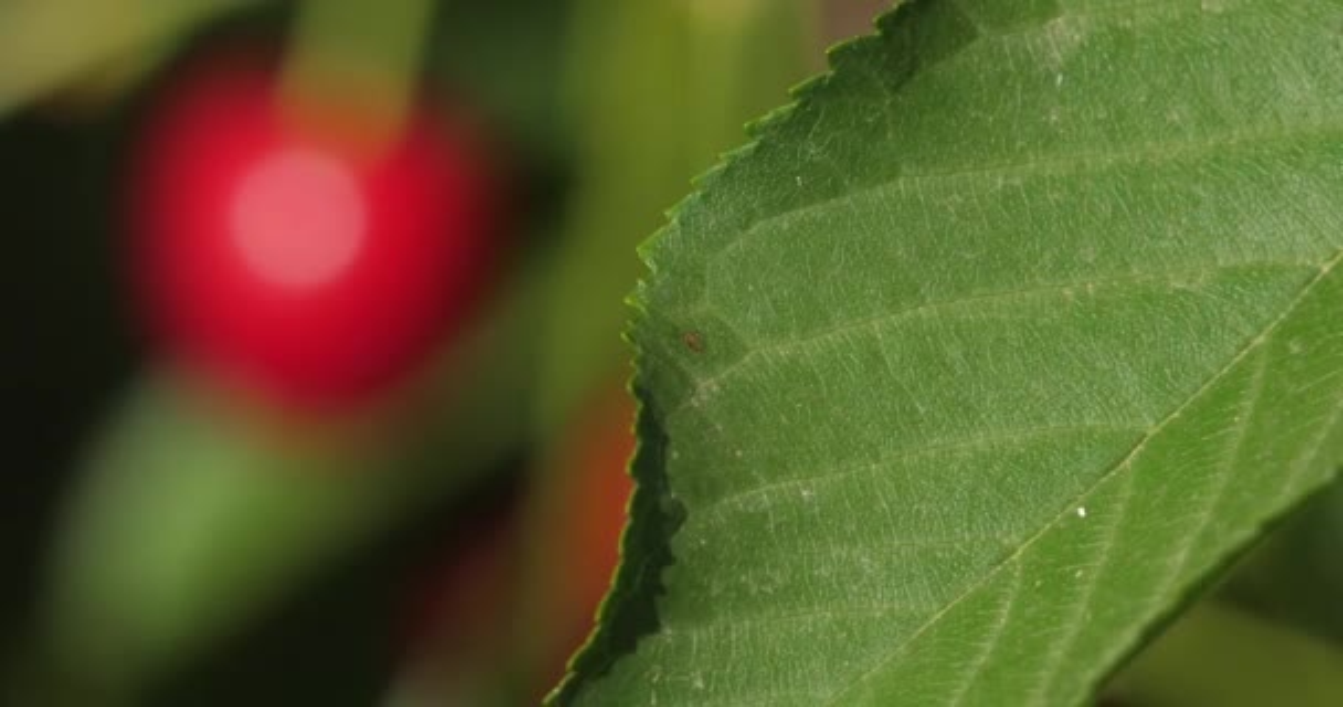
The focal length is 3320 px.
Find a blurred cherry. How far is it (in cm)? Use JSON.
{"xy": [303, 237], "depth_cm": 18.4}
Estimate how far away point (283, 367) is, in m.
0.183
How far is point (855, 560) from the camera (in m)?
0.110
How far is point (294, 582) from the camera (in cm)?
17.9
